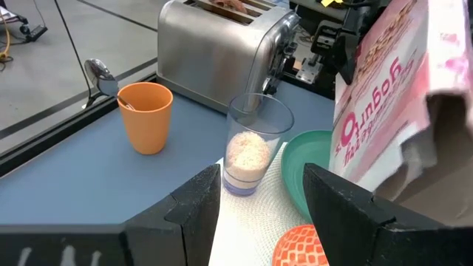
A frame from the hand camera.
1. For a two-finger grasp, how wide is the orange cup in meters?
0.068 m
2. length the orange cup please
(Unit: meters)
0.119 m
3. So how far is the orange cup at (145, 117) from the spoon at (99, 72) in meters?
0.082 m
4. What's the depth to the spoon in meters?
0.312 m
